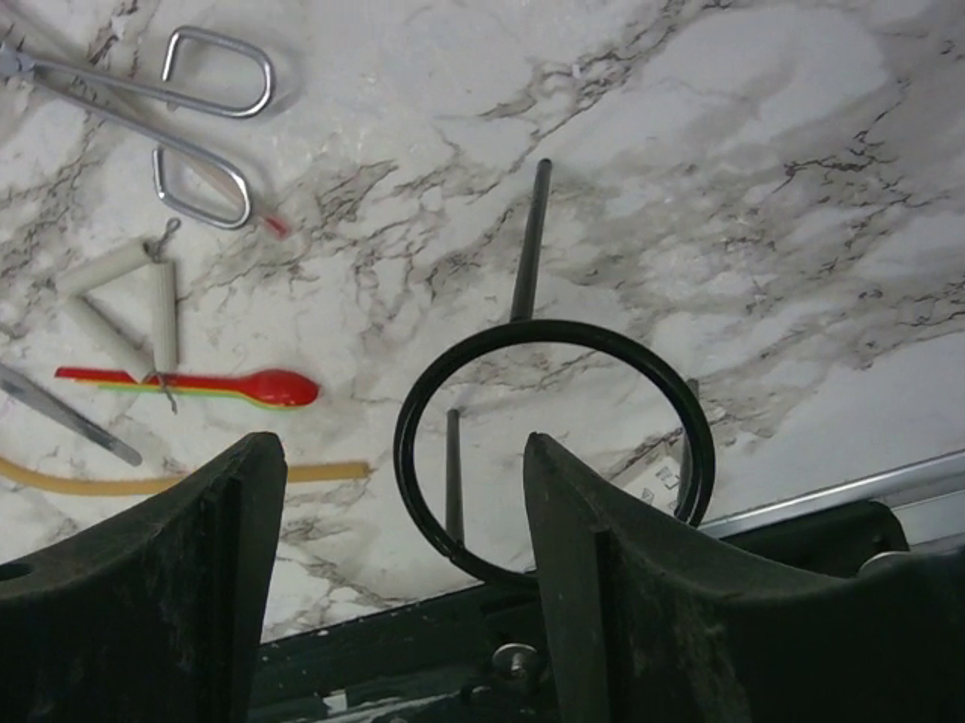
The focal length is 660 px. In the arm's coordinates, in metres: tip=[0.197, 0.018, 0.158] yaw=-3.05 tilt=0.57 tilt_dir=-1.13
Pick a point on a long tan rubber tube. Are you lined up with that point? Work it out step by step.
Long tan rubber tube: pixel (315, 473)
Going straight down, the gripper lands at: (485, 297)
Error right in the image ~ -0.086 m
Error up in the image ~ -0.096 m
Image right, in the arm's axes = (cos(yaw), sin(yaw)) = (cos(-3.05), sin(-3.05)) = (-0.996, -0.091)
Image up, in the arm's axes = (-sin(yaw), cos(yaw)) = (0.091, -0.996)
Move = error right * image right + error up * image up = -0.086 * (-0.996, -0.091) + (-0.096) * (0.091, -0.996) = (0.077, 0.103) m
Goal = tip + move = (0.197, 0.018) + (0.077, 0.103) = (0.274, 0.121) m
Length of the move = sqrt(0.077**2 + 0.103**2) = 0.129 m
Lined up (within 0.02 m)? 0.129 >= 0.02, so no
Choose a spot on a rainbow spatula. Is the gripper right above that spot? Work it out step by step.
Rainbow spatula: pixel (272, 387)
Going straight down, the gripper lands at: (485, 297)
Error right in the image ~ -0.102 m
Error up in the image ~ -0.046 m
Image right, in the arm's axes = (cos(yaw), sin(yaw)) = (cos(-3.05), sin(-3.05)) = (-0.996, -0.091)
Image up, in the arm's axes = (-sin(yaw), cos(yaw)) = (0.091, -0.996)
Move = error right * image right + error up * image up = -0.102 * (-0.996, -0.091) + (-0.046) * (0.091, -0.996) = (0.097, 0.055) m
Goal = tip + move = (0.197, 0.018) + (0.097, 0.055) = (0.294, 0.073) m
Length of the move = sqrt(0.097**2 + 0.055**2) = 0.112 m
Lined up (within 0.02 m)? 0.112 >= 0.02, so no
